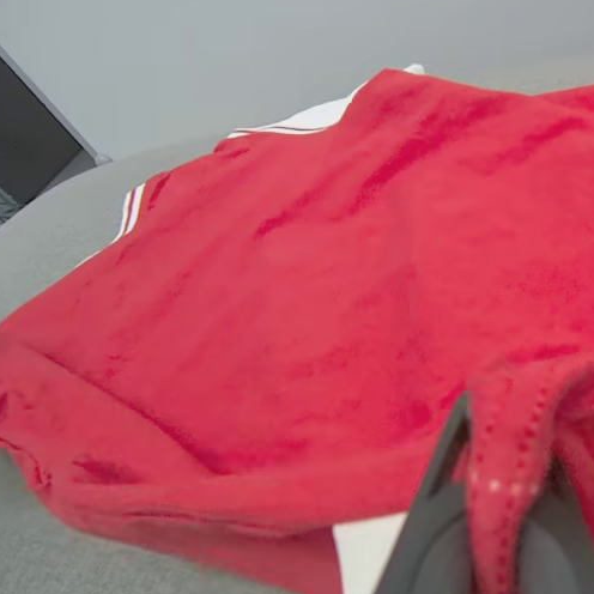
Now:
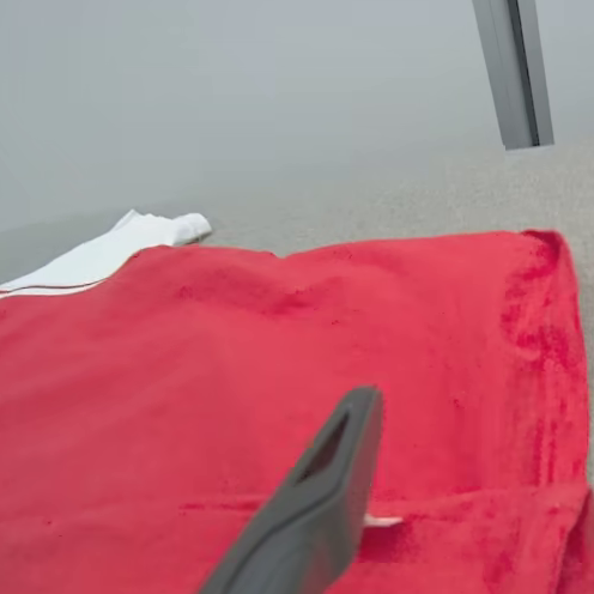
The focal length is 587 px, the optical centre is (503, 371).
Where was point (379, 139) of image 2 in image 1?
[487, 37]
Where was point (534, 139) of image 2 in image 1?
out of view
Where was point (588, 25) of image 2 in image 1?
out of view
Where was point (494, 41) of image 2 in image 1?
out of view
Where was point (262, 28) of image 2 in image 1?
out of view
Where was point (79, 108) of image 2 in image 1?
[179, 24]
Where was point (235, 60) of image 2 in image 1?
out of view
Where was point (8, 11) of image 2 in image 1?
out of view
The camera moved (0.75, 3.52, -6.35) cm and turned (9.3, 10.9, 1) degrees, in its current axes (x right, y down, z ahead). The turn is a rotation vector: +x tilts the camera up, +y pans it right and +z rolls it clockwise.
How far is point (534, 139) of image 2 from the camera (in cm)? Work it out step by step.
Match in image 1: out of view, so can't triangulate
Depth by eye ≈ 74.0 cm
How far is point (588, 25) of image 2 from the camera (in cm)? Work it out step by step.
Match in image 1: out of view, so can't triangulate
Depth by eye ≈ 63.0 cm
